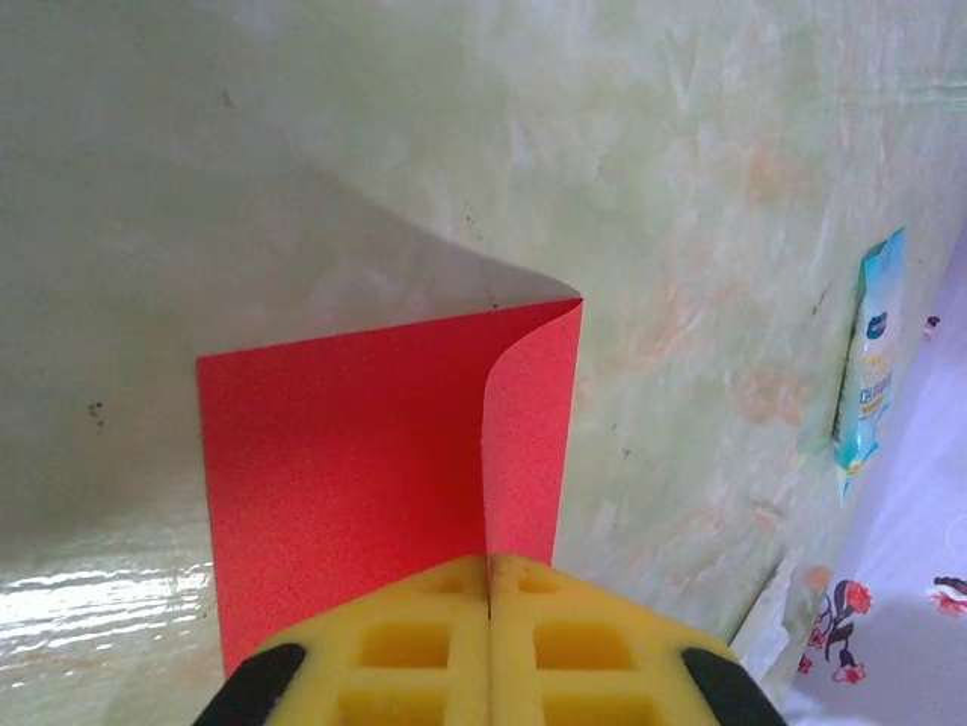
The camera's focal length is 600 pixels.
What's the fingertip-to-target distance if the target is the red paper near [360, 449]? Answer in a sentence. The Euclidean distance from the gripper fingertips to the red paper is 4 cm.
